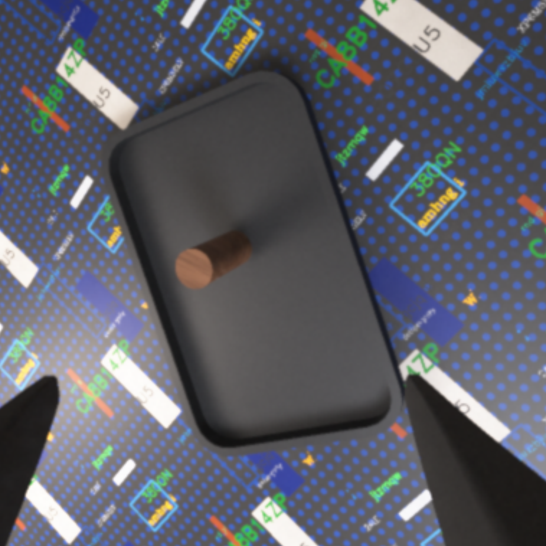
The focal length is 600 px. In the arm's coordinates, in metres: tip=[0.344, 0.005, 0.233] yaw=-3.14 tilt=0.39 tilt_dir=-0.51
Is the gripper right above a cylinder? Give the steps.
Cylinder: at (212, 258)
Going straight down, the gripper lands at: (377, 232)
Offset right in the image ≈ -0.093 m
Offset up in the image ≈ -0.010 m
Image right, in the arm's axes = (cos(yaw), sin(yaw)) = (cos(-3.14), sin(-3.14)) = (-1.000, -0.002)
Image up, in the arm's axes = (-sin(yaw), cos(yaw)) = (0.002, -1.000)
Move = offset right × image right + offset up × image up = -0.093 × (-1.000, -0.002) + (-0.010) × (0.002, -1.000) = (0.093, 0.010) m
Goal = tip + move = (0.344, 0.005) + (0.093, 0.010) = (0.437, 0.015) m
Length of the move = √(0.093² + 0.010²) = 0.094 m
Lined up (within 0.02 m)? 0.094 ≥ 0.02, so no
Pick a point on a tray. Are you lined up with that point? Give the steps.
Tray: at (297, 285)
Going straight down, the gripper lands at: (377, 232)
Offset right in the image ≈ -0.056 m
Offset up in the image ≈ -0.042 m
Image right, in the arm's axes = (cos(yaw), sin(yaw)) = (cos(-3.14), sin(-3.14)) = (-1.000, -0.002)
Image up, in the arm's axes = (-sin(yaw), cos(yaw)) = (0.002, -1.000)
Move = offset right × image right + offset up × image up = -0.056 × (-1.000, -0.002) + (-0.042) × (0.002, -1.000) = (0.056, 0.042) m
Goal = tip + move = (0.344, 0.005) + (0.056, 0.042) = (0.400, 0.047) m
Length of the move = √(0.056² + 0.042²) = 0.070 m
Lined up (within 0.02 m)? 0.070 ≥ 0.02, so no
